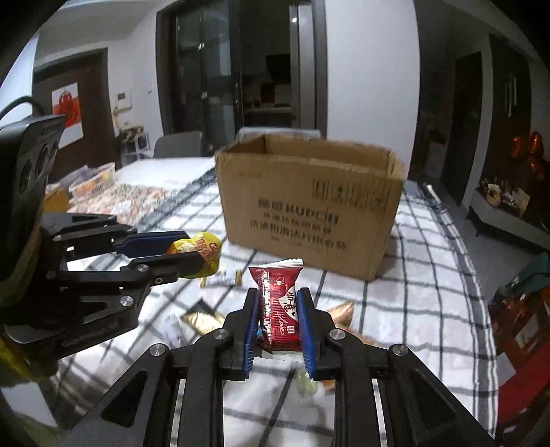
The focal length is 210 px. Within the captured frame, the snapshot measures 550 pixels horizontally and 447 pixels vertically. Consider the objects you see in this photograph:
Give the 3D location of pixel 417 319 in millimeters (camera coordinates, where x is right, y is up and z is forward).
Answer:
(178, -106, 213)

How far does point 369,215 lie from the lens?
21.3cm

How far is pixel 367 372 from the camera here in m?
0.057

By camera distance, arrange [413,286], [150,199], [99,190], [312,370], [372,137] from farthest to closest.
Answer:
[372,137]
[99,190]
[150,199]
[413,286]
[312,370]

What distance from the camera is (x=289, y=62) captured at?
8.684 feet

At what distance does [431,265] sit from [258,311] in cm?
31.7

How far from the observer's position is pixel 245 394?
0.532 feet

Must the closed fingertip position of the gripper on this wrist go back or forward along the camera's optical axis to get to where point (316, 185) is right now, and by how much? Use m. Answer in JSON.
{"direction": "forward", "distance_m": 0.091}

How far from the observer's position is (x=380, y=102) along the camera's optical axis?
102.0 centimetres

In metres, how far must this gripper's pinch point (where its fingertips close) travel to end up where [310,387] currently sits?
0.116

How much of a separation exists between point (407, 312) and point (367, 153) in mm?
244

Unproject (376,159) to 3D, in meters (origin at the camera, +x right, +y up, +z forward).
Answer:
(0.159, 0.125, 0.299)

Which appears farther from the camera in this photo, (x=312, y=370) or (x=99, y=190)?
(x=99, y=190)

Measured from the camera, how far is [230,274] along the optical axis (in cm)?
28.5

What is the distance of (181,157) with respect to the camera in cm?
89.0

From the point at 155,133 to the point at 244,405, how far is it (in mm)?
2380

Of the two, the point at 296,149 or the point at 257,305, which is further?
the point at 296,149

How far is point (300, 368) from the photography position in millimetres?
185

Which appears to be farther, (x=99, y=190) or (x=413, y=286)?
(x=99, y=190)

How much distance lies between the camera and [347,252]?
255 mm

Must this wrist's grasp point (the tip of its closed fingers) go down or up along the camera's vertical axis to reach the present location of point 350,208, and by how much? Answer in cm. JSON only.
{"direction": "up", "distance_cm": 6.7}

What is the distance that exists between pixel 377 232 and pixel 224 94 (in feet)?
5.867

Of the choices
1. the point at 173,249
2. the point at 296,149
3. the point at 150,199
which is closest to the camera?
the point at 173,249

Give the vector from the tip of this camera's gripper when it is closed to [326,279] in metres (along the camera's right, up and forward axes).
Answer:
(0.065, -0.022, 0.153)

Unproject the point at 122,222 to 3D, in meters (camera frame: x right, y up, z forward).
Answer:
(-0.395, 0.036, 0.434)

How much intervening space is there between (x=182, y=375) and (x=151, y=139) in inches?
97.36

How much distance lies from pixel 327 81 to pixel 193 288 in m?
1.394
